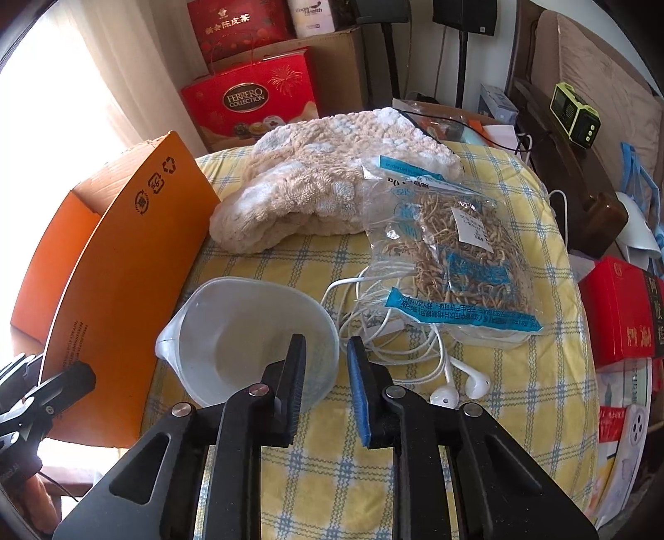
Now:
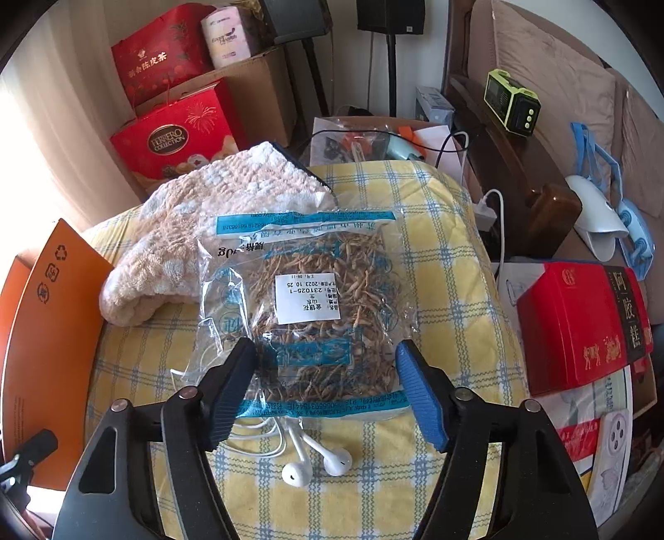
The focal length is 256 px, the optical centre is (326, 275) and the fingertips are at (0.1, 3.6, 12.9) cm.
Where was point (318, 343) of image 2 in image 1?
[486, 267]
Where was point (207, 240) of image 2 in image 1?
[374, 171]
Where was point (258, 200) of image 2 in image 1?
[404, 152]
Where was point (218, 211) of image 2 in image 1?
[361, 155]
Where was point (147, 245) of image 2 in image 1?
[302, 166]
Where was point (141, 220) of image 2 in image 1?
[257, 155]
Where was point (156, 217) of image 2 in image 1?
[280, 152]
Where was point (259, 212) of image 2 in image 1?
[408, 162]
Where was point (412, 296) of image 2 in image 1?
[523, 254]
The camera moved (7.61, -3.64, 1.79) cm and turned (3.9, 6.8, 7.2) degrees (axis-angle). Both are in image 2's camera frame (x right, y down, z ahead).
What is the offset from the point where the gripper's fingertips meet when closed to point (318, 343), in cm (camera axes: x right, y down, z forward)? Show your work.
Match in image 1: (486, 267)
Lens distortion: too large to triangulate
Depth by eye ≈ 10.9 cm
Right of the camera = (x - centre x) · depth / focal length = (318 - 326) · 10.9 / 256 = -0.3 cm
Down from the camera = (y - centre y) · depth / focal length = (343 - 275) · 10.9 / 256 = 2.9 cm
From the fingertips = (right, down, depth) - fingertips = (-0.3, 2.9, 10.9) - (0.1, 3.6, 12.9) = (-0.4, -0.7, -2.0) cm
Between the fingers? maybe
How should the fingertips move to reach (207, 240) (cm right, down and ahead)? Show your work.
Match in image 1: (374, 171)
Lens distortion: too large to triangulate
Depth by eye ≈ 14.1 cm
Right of the camera ≈ -7.1 cm
Down from the camera ≈ -2.1 cm
From the fingertips = (right, down, depth) - fingertips = (-7.1, -2.1, 14.1) - (0.1, 3.6, 12.9) = (-7.2, -5.7, 1.2) cm
Between the fingers? no
